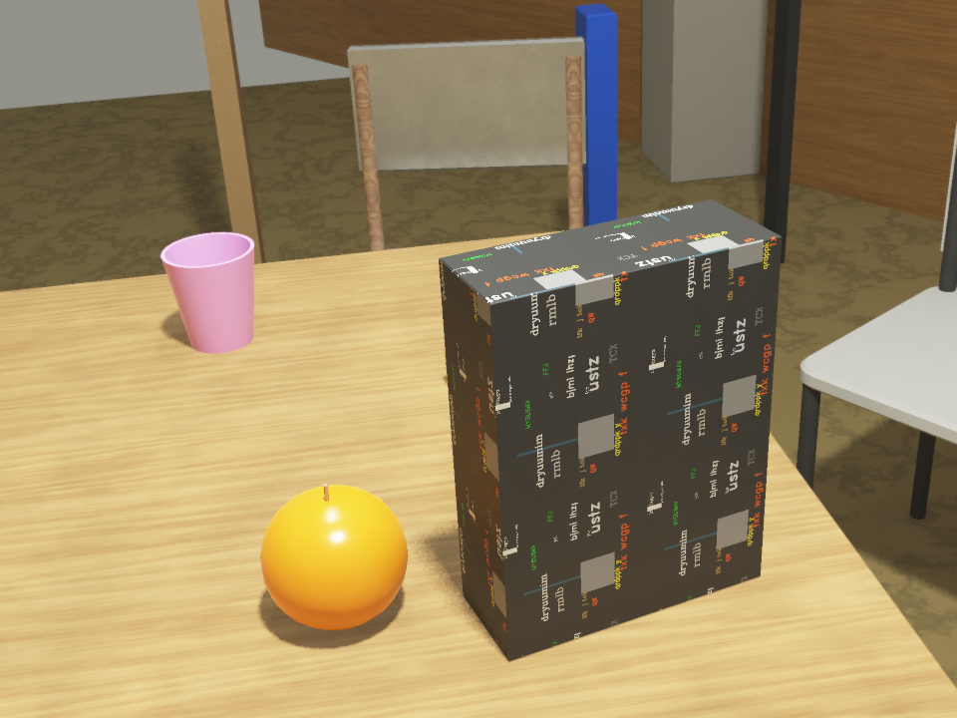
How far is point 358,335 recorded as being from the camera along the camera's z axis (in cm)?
104.7

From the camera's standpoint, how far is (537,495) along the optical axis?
0.635 m

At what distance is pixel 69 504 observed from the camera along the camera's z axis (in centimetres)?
83.9

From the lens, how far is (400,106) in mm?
2247

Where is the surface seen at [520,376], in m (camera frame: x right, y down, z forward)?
(0.020, 0.008, 0.601)

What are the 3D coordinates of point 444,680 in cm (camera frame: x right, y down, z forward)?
(-1.8, 17.2, 66.5)

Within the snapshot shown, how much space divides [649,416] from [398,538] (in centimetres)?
15.8

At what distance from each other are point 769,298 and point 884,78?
10.427 ft

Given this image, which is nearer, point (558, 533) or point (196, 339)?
point (558, 533)

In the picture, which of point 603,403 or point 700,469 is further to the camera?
point 700,469

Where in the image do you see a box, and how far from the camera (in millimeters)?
(609,418), 634 millimeters

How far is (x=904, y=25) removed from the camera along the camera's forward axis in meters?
3.455

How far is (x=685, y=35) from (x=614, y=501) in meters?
3.334

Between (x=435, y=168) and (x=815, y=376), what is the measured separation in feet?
2.700

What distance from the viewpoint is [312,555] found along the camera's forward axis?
66.5 centimetres

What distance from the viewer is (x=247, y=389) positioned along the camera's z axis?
3.188ft

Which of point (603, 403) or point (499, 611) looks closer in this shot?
point (603, 403)

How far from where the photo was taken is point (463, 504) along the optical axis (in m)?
0.686
